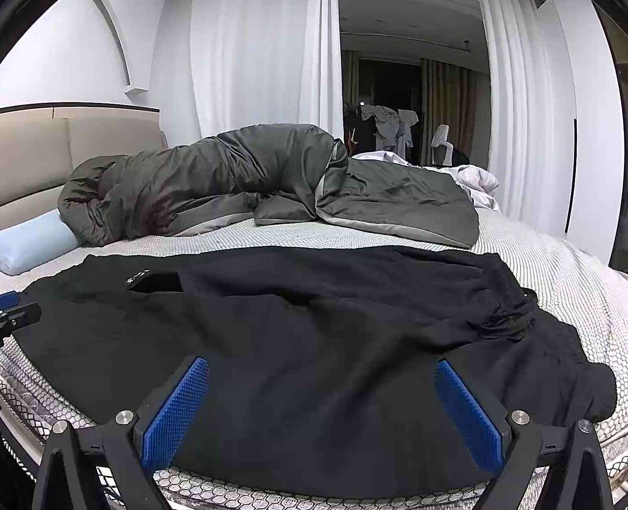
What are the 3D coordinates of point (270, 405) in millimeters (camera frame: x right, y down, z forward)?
(-34, 114, 182)

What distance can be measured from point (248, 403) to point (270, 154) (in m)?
0.944

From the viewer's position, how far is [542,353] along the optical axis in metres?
0.193

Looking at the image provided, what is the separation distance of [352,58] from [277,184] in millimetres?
4033

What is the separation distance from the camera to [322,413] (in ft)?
0.569

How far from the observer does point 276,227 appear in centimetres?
85.6

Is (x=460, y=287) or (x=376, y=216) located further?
(x=376, y=216)

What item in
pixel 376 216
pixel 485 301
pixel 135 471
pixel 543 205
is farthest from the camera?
pixel 543 205

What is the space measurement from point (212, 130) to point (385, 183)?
2126mm

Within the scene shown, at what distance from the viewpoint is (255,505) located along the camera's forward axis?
0.401 feet

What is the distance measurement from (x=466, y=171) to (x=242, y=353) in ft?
5.438

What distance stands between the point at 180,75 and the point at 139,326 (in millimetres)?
3104

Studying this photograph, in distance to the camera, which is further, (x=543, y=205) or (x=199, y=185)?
(x=543, y=205)

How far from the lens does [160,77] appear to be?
7.255 ft

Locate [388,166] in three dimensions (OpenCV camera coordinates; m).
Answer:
(0.335, -0.407, 1.156)

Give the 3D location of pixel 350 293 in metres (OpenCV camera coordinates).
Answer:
(0.046, 0.048, 0.333)

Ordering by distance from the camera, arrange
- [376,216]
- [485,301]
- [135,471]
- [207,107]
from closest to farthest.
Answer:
[135,471] → [485,301] → [376,216] → [207,107]

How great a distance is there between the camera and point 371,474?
0.421 feet

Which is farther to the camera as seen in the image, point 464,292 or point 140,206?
point 140,206

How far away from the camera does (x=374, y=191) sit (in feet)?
3.213

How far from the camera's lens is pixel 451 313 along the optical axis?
0.284 metres

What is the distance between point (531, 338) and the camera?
0.218 meters

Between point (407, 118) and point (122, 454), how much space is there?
13.973ft
